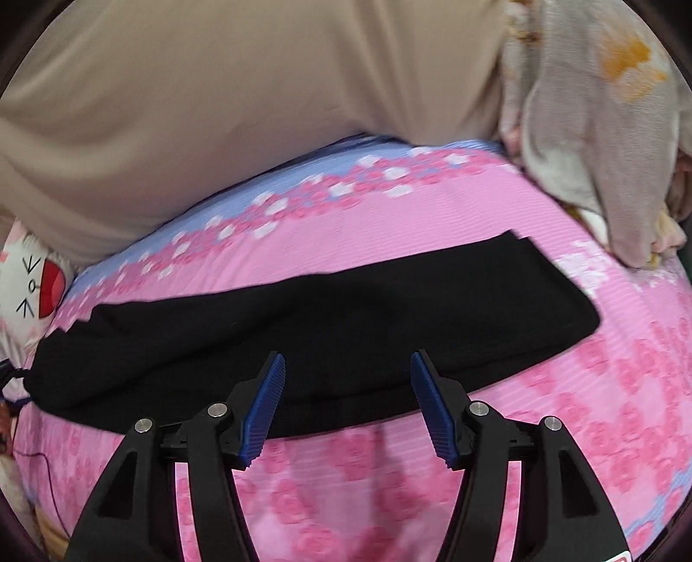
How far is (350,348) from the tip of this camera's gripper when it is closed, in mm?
84

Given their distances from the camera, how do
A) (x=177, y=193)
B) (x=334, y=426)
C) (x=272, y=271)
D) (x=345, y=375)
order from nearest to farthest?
(x=334, y=426) < (x=345, y=375) < (x=272, y=271) < (x=177, y=193)

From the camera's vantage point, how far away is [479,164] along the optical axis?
363mm

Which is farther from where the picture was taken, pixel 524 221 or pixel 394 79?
pixel 394 79

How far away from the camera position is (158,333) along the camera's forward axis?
0.266 meters

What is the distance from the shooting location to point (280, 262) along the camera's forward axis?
0.311 meters

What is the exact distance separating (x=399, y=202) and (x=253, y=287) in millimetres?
214

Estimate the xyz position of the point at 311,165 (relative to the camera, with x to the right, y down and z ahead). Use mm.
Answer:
(-67, -238, 465)

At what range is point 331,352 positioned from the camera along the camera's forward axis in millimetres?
213

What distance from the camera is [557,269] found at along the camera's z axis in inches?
7.67

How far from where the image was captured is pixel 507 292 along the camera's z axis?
0.206 metres

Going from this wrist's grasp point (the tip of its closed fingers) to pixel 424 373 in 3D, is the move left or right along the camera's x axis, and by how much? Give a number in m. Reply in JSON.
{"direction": "right", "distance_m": 0.029}

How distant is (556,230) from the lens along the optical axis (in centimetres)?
24.2

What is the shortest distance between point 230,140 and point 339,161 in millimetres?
201

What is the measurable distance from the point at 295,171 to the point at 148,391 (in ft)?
1.429

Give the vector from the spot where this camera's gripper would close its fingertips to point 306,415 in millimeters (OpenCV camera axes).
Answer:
(-31, 56, 54)

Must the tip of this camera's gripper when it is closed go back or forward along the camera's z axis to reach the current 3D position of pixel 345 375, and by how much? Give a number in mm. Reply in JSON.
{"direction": "forward", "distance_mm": 69}

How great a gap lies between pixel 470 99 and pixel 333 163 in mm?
287

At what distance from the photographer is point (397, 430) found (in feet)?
0.536

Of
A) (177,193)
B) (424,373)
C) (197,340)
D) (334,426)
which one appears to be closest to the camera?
(424,373)

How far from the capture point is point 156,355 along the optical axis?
0.241 meters

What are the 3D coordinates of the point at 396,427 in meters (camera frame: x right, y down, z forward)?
(0.034, 0.094, 0.165)

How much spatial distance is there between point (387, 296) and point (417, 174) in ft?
0.802

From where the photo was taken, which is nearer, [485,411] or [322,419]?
[485,411]

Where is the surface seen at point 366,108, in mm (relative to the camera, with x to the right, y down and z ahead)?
(34, -321, 390)

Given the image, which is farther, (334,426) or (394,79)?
(394,79)

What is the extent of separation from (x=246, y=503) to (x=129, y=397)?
198mm
